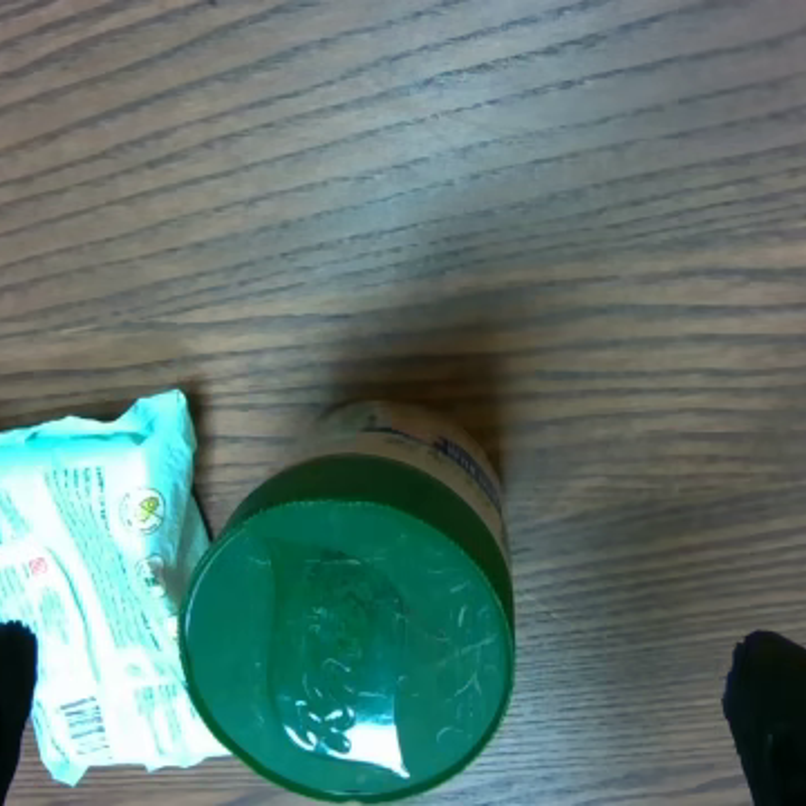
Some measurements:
Q1. After spinning the image a full circle, would the barcode near <81, 713> lie left or right of centre?
A1. left

Q2. If the image were wrongly displayed as its mirror image, which way would one look from the green lid near <350, 650> to find the barcode near <81, 713>, right or left?
A2. right

Q3. In a mirror-image copy of this picture, where would the green packet near <70, 489> be relative to the green lid near <350, 650>: left or right?
A3. right

Q4. To make 'the green packet near <70, 489> is ___ the camera than the green lid near <350, 650>' true, which would you put in the blank, farther from or closer to?
A4. farther from

